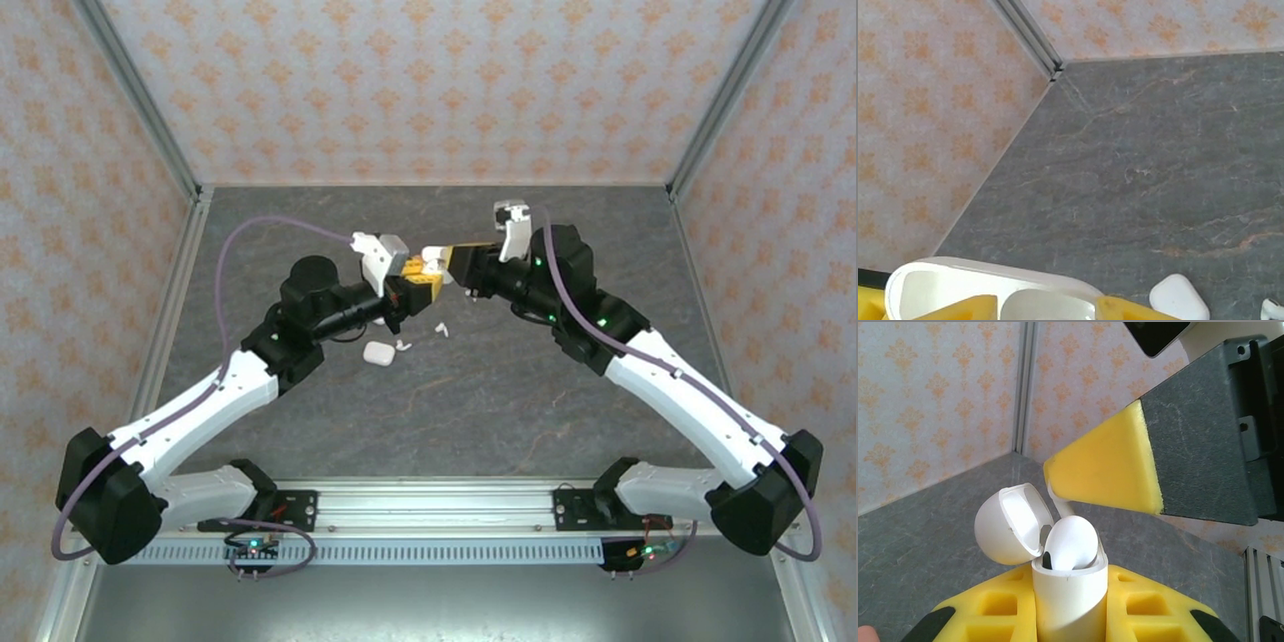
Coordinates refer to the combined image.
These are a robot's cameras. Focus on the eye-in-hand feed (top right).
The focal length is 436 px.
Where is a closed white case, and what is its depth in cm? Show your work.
Pixel: (1180, 300)
Endpoints: (1154, 287), (1207, 306)
Size in the image = sqrt((1207 - 1154)**2 + (306 - 287)**2) = 56 px
Physical size ~ 5.3 cm
Depth = focal length * physical size / size in the image = 436 * 5.3 / 56 = 41.3 cm
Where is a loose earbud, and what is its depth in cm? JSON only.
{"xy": [1272, 312], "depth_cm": 36.8}
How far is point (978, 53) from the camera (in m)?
0.821
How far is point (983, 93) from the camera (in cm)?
83.6
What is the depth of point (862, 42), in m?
0.677
